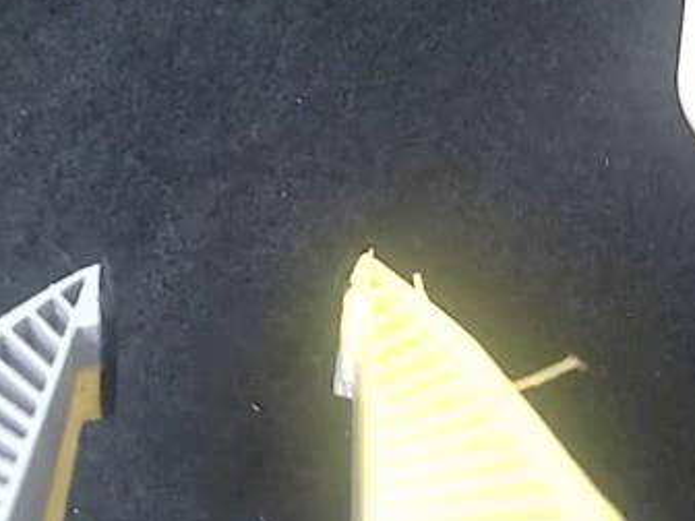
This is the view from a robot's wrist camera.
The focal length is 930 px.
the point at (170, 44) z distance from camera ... 20.2 cm.
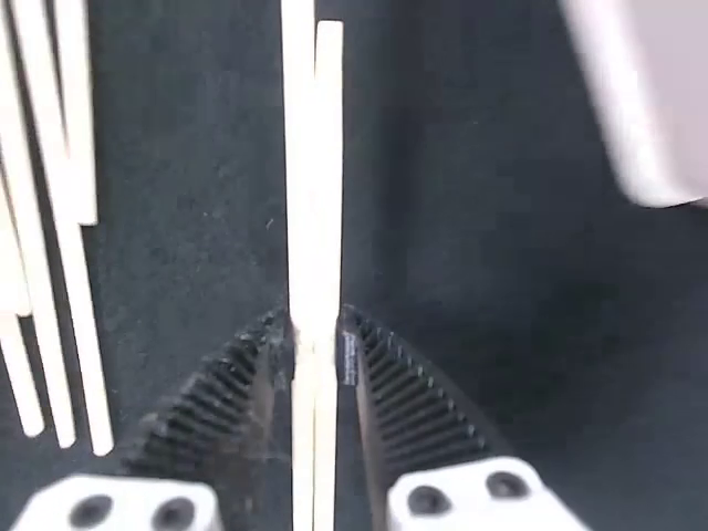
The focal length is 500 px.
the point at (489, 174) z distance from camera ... 15.3 cm.
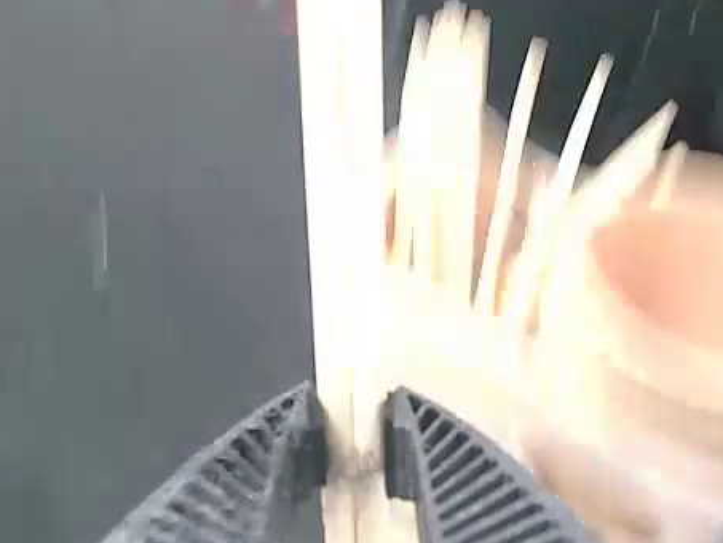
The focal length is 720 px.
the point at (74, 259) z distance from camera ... 39.8 cm.
